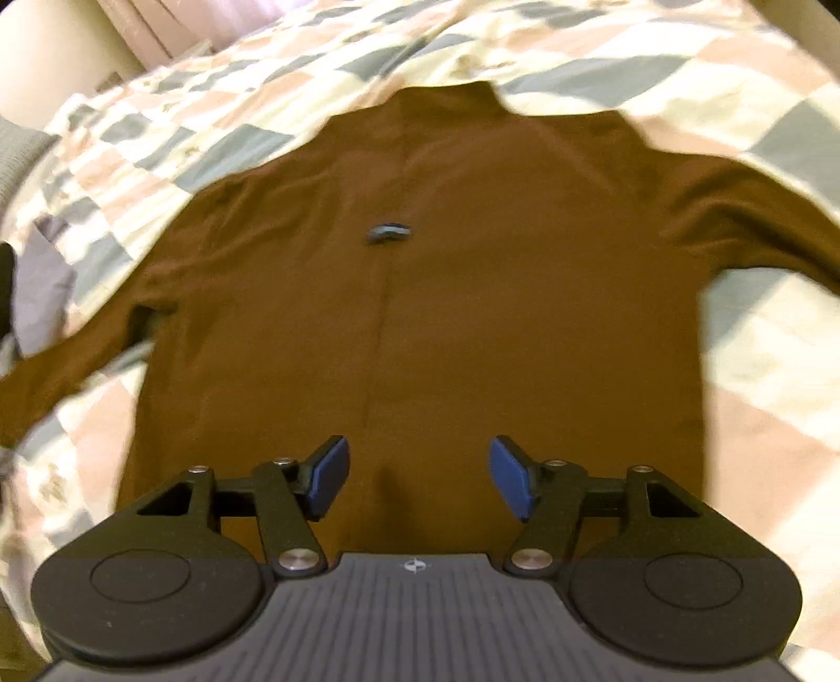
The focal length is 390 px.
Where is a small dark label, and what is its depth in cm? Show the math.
Position in the image: (390, 233)
Edge pixels: (367, 236), (410, 229)
Apparent size = sqrt((410 - 367)^2 + (236 - 229)^2) = 44 px
Physical size ≈ 3.2 cm
Depth = focal length * physical size / apparent size = 390 * 3.2 / 44 = 28.4 cm
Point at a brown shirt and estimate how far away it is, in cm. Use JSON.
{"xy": [447, 314], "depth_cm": 23.4}
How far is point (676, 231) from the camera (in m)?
0.213
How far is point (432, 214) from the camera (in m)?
0.274
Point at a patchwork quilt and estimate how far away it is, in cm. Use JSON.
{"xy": [220, 115], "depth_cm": 51.0}
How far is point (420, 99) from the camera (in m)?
0.326
